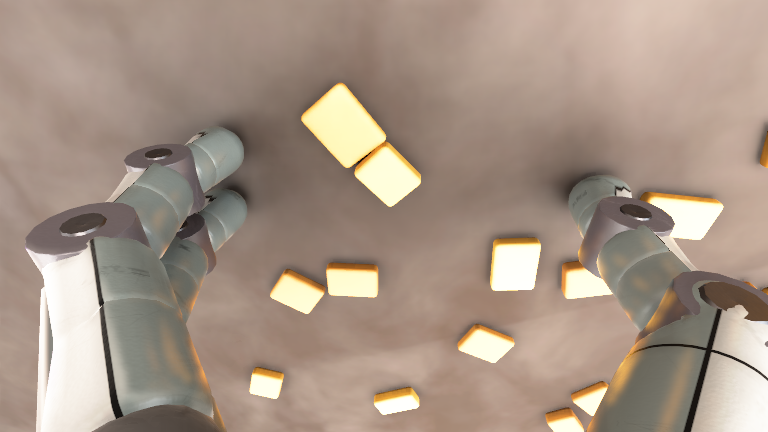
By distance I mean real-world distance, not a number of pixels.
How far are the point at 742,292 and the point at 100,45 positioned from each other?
0.576 ft

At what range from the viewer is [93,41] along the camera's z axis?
0.112 meters

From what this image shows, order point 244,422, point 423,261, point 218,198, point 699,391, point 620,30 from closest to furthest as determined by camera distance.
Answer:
point 699,391 < point 620,30 < point 218,198 < point 423,261 < point 244,422

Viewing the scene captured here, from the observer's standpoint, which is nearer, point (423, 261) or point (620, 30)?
point (620, 30)

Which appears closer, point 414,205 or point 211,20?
point 211,20

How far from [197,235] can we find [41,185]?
0.282ft

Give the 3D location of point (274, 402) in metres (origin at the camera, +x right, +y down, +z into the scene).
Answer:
(-0.064, 0.109, 0.215)

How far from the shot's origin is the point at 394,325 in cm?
17.2

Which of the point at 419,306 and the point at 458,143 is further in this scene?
the point at 419,306

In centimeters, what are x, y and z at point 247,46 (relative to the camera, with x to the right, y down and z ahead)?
(-4.1, -5.1, 11.0)

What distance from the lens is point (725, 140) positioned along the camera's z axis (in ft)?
0.380

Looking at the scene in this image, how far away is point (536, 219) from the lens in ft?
0.446

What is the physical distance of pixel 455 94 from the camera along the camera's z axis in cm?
11.4

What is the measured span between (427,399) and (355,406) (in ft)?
0.138

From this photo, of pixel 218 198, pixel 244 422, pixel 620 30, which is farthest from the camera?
pixel 244 422

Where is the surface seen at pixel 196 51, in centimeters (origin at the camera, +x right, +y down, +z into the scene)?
(-5.7, -5.0, 11.2)

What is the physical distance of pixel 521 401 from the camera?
0.652 ft

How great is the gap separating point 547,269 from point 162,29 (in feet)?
0.517

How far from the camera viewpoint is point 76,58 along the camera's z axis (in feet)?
0.377

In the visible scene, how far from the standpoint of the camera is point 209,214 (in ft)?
0.389

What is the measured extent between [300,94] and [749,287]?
122mm

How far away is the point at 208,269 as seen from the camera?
11.6cm

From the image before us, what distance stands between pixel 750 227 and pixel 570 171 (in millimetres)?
71
